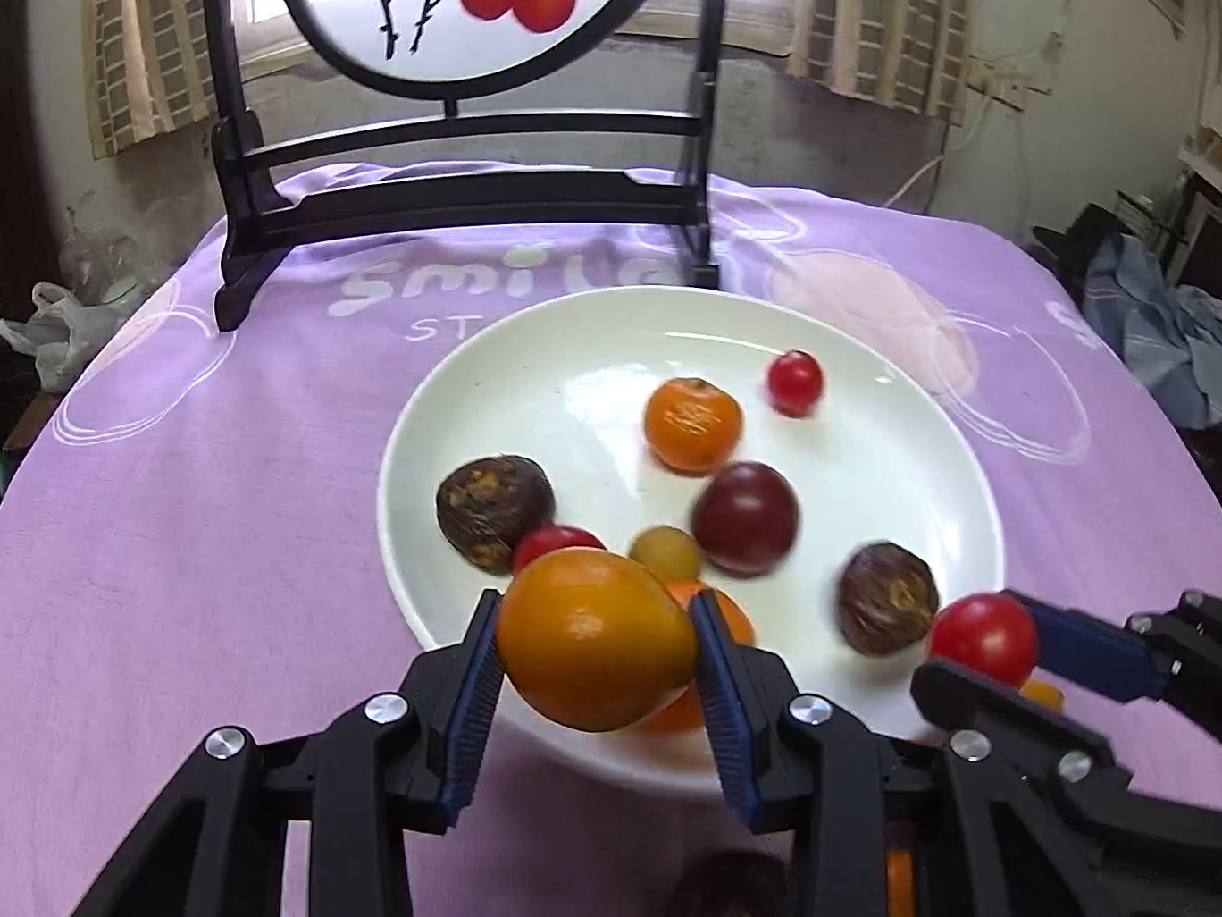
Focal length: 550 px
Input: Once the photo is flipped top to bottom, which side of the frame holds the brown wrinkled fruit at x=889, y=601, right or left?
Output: right
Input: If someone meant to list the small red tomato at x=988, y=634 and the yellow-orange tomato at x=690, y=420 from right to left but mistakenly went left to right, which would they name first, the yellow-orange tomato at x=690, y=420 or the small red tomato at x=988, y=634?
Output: the yellow-orange tomato
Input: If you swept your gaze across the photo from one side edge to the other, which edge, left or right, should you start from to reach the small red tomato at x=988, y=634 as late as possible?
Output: left
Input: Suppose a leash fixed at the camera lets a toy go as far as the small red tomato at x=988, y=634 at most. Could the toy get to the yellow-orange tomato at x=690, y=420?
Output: no
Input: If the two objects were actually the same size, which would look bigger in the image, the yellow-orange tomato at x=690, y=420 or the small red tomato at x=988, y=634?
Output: the small red tomato
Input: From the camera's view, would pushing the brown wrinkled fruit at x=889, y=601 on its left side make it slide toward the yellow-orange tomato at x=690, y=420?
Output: no
